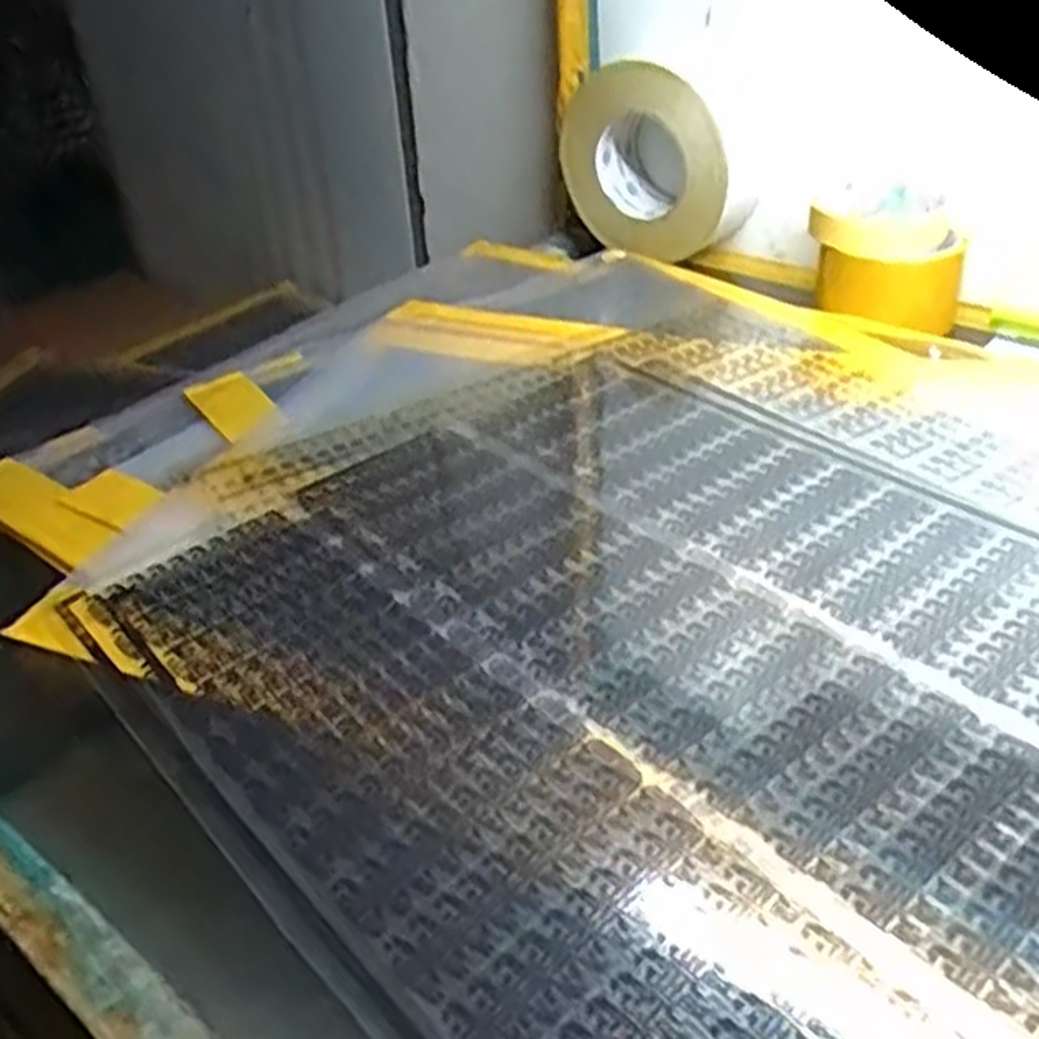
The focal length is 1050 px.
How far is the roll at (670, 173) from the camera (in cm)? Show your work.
Edges: (657, 62), (657, 260)
True span ~ 14.4 cm
Span in the image = 260 - 62 = 198 px
Depth = focal length * true span / span in the image = 1050 * 14.4 / 198 = 76.4 cm
